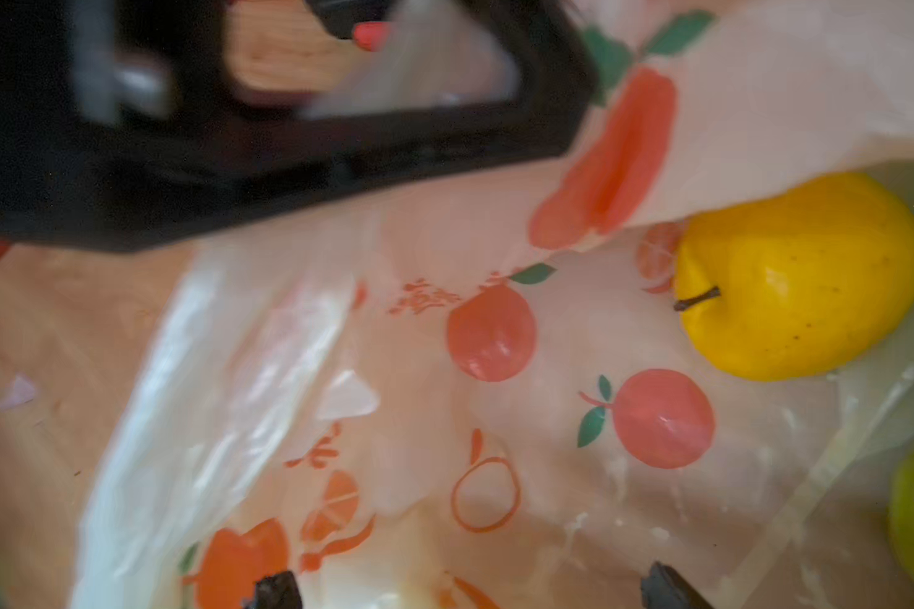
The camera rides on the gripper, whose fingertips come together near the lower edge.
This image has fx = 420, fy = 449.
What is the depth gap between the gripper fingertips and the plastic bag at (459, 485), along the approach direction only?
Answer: Approximately 4 in
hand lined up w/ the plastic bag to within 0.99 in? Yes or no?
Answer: No
